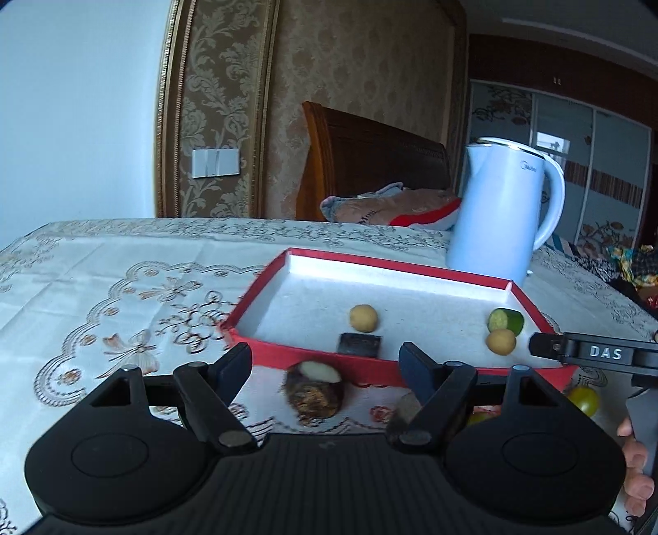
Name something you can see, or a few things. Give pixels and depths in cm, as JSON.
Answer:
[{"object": "dark block", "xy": [360, 344], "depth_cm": 23.0}, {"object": "red-rimmed shallow cardboard tray", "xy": [411, 270], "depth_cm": 38.9}, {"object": "brown cut root", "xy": [316, 390], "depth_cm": 18.5}]

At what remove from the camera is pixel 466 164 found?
10.843 feet

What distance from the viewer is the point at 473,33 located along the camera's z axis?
2584 millimetres

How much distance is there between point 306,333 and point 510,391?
0.23 meters

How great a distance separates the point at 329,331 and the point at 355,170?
121.5 centimetres

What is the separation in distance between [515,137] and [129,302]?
385.4 cm

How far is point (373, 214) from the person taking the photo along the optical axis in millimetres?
1125

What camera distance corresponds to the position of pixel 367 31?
4.223ft

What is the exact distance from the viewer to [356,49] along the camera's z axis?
127.6 cm

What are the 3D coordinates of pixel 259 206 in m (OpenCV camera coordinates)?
(-0.247, -0.250, 1.115)

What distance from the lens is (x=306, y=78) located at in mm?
1119

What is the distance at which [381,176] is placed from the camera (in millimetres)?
1581

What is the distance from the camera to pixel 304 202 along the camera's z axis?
4.193ft

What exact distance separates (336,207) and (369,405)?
107.2 centimetres

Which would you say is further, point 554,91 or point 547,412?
point 554,91

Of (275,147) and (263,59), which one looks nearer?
(263,59)

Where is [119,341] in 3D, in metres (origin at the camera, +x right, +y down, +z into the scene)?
(-0.193, 0.063, 0.237)

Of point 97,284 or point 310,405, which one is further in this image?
point 97,284
